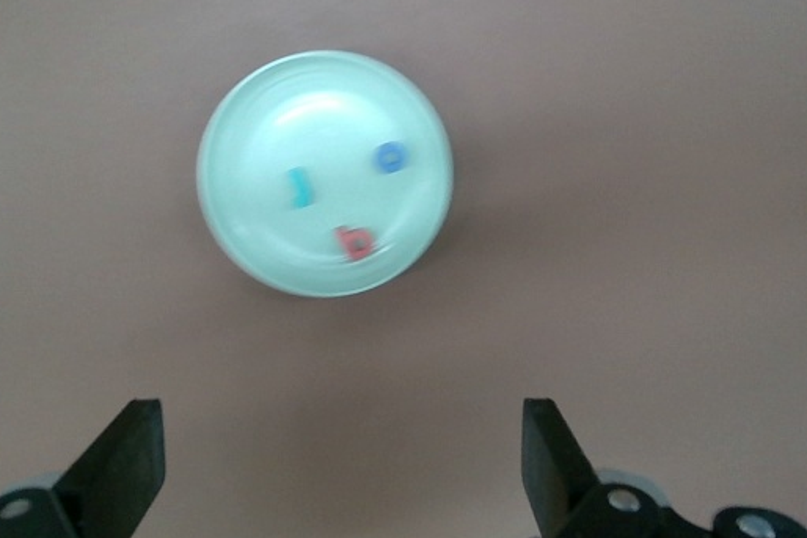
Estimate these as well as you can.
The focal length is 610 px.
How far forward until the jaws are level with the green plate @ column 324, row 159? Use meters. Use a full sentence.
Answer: The forward distance from the fingertips along the approach axis to the green plate @ column 324, row 159 is 0.340 meters.
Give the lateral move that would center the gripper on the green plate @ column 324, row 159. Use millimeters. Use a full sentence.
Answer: The side-to-side move that centers the gripper on the green plate @ column 324, row 159 is 39 millimeters to the left.
